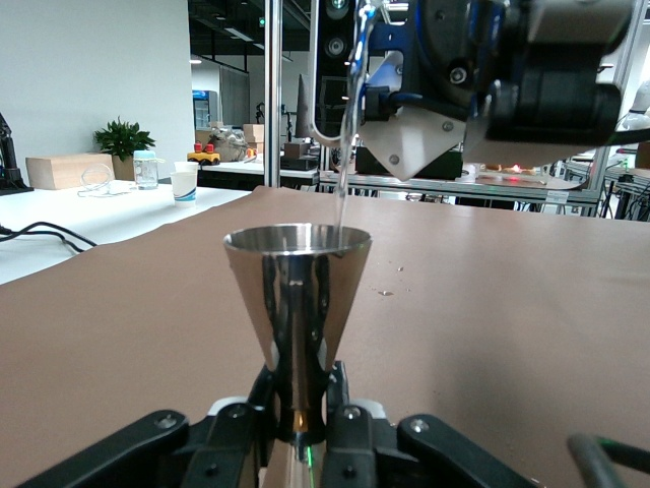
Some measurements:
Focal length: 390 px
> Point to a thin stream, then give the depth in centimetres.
342,172, 23.9 cm
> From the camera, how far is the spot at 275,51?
Roughly 114.5 cm from the viewpoint.
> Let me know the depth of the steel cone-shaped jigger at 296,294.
I'd say 11.0 cm.
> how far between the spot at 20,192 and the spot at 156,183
I'd say 36.1 cm.
